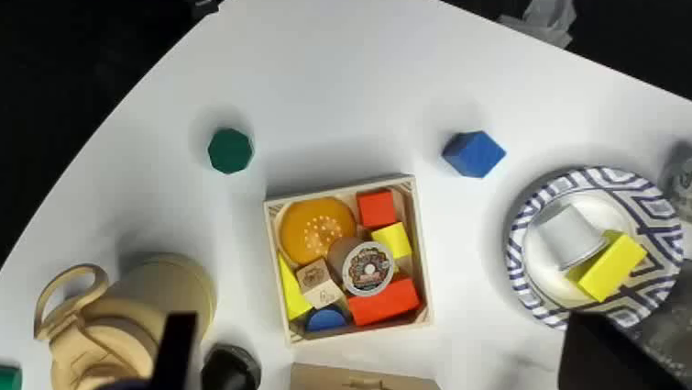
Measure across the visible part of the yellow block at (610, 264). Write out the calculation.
Real size ≈ 6.2 cm
Endpoints: (586, 294), (633, 238)
Size in the image = √((633 - 586)² + (294 - 238)²) = 73 px
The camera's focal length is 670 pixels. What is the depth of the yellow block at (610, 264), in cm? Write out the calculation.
Distance from the camera = focal length · real size / size in the image = 670 · 6.2 / 73 = 56.9 cm
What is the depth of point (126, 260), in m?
0.62
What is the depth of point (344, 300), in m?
0.59
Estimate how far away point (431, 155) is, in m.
0.59
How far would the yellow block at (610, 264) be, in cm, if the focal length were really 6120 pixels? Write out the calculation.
Distance from the camera = focal length · real size / size in the image = 6120 · 6.2 / 73 = 519.8 cm
